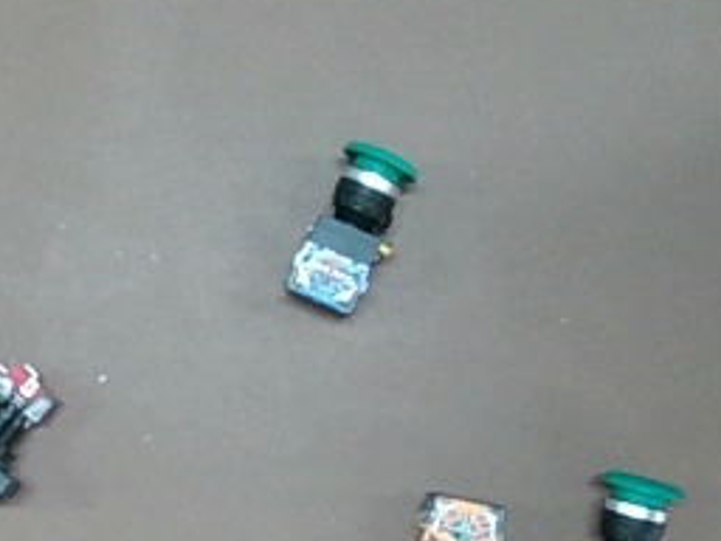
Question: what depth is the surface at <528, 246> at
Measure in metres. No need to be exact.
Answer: Approximately 0.57m

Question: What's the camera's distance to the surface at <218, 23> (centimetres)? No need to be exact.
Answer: Approximately 57cm

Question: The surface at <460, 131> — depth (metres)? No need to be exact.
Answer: Approximately 0.57m

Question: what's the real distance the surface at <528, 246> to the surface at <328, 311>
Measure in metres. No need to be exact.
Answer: Approximately 0.10m

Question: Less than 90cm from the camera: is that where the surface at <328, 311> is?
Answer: Yes

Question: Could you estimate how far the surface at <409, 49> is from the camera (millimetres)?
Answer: Approximately 575mm

